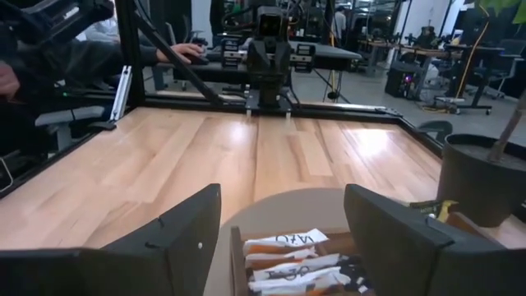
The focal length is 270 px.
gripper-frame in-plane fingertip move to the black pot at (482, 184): right by 27.1cm, down by 10.3cm
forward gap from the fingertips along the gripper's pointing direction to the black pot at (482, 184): 20.2cm
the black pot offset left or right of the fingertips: right by 27.1cm
